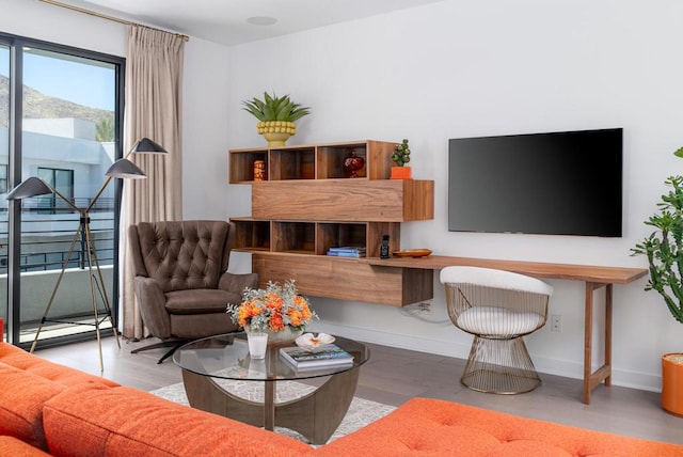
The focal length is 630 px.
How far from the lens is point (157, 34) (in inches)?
214

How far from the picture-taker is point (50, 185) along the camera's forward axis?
16.1 feet

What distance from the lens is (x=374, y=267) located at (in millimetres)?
4715

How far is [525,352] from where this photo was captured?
4.07 metres

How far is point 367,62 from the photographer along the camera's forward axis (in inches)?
204

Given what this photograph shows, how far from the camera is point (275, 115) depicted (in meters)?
5.38

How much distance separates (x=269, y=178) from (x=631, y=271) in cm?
294

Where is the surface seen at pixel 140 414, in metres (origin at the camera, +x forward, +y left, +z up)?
(1.08, 0.35, -0.32)

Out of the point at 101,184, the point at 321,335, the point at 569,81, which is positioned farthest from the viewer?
the point at 101,184

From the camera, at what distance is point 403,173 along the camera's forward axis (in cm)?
468

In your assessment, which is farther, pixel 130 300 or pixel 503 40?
pixel 130 300

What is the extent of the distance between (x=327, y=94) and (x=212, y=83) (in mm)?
1275

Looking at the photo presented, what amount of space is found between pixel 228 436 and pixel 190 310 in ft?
11.9

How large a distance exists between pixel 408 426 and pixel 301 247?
361 cm

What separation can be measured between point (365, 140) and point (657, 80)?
208cm

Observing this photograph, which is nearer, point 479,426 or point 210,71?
point 479,426

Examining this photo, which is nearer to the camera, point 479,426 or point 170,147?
point 479,426

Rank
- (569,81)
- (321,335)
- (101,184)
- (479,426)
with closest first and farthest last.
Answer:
(479,426)
(321,335)
(569,81)
(101,184)

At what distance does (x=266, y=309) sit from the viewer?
288 cm

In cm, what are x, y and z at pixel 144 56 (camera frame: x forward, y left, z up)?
(534, 167, 146)

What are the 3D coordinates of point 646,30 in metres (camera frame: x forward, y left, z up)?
(3.92, -1.90, 1.23)

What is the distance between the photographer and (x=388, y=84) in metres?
5.07

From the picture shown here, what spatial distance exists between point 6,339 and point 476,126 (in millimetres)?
3833
